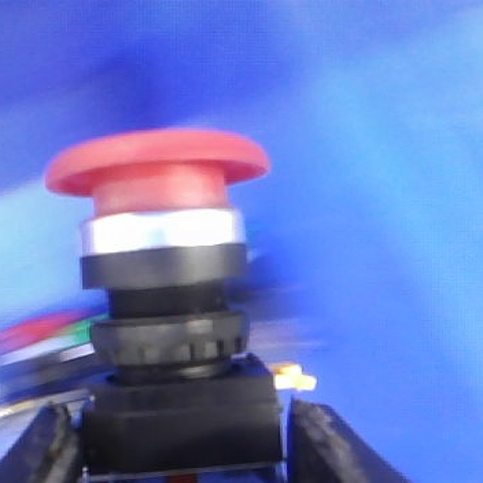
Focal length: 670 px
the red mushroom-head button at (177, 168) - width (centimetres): 1.2
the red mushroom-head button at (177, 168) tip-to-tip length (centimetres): 3.6
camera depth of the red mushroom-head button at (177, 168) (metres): 0.103
